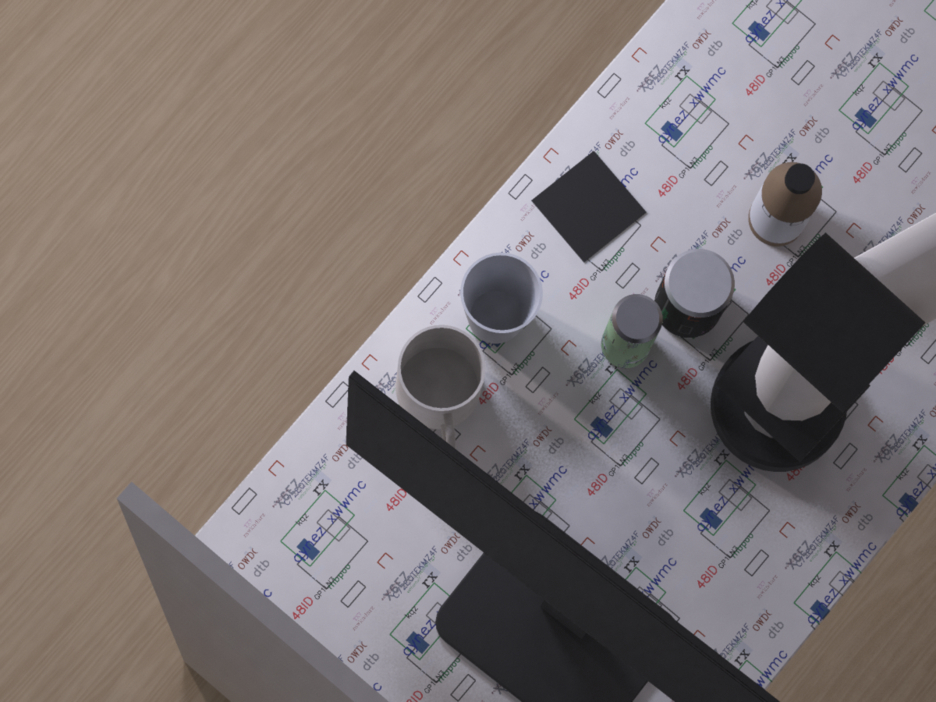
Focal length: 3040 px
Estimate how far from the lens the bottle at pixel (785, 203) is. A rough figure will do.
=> 10 feet
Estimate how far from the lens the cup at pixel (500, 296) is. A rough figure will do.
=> 11 feet
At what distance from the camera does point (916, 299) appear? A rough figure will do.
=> 9 feet
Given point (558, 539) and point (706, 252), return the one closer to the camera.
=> Point (558, 539)
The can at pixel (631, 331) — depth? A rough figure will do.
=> 10 feet
